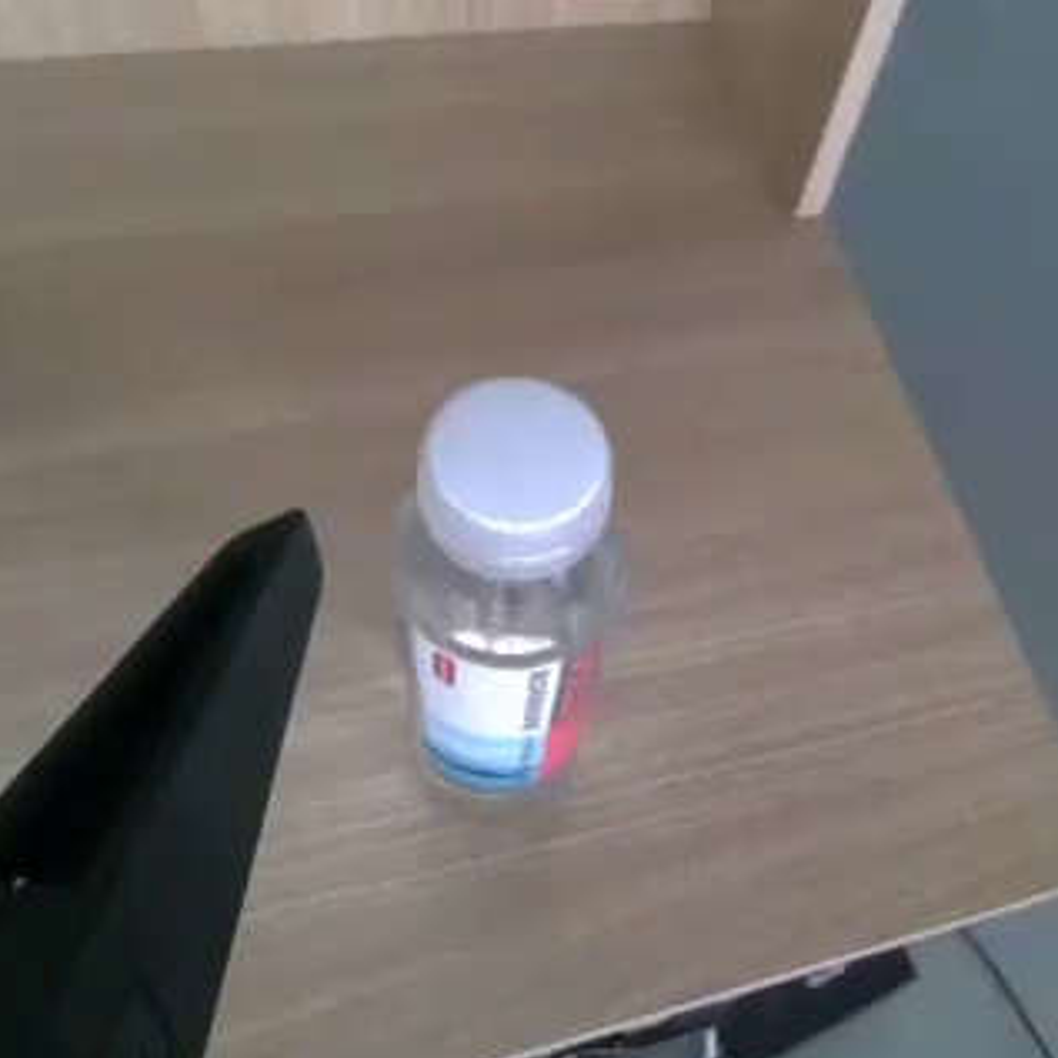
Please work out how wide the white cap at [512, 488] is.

0.038 m

